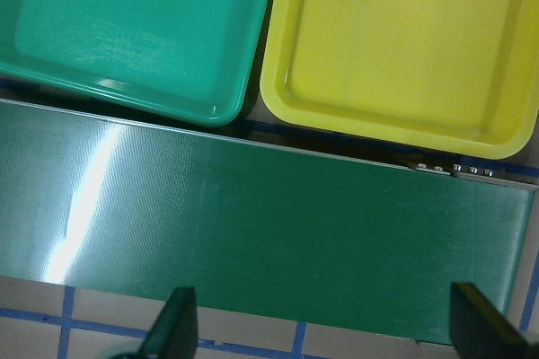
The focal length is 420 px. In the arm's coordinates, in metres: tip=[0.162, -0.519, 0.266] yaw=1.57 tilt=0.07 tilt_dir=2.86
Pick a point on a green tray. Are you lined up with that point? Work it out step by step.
Green tray: pixel (138, 18)
Where the gripper would land: (299, 201)
Offset right in the picture ~ -0.151 m
Offset up in the picture ~ 0.173 m
Picture right, in the arm's axes = (cos(yaw), sin(yaw)) = (cos(1.57), sin(1.57)) = (0.001, 1.000)
Picture up, in the arm's axes = (-sin(yaw), cos(yaw)) = (-1.000, 0.001)
Move = offset right * picture right + offset up * picture up = -0.151 * (0.001, 1.000) + 0.173 * (-1.000, 0.001) = (-0.173, -0.151) m
New position = tip + move = (0.162, -0.519) + (-0.173, -0.151) = (-0.011, -0.670) m
Length of the move = sqrt((-0.173)**2 + (-0.151)**2) = 0.230 m
Lined up (within 0.02 m)? 0.230 >= 0.02, so no
